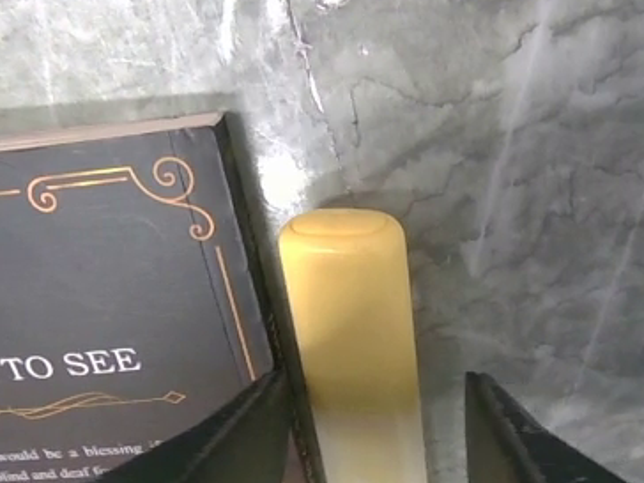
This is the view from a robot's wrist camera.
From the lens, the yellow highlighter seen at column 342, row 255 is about 12.6 cm away.
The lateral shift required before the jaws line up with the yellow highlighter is 0.5 cm to the left.
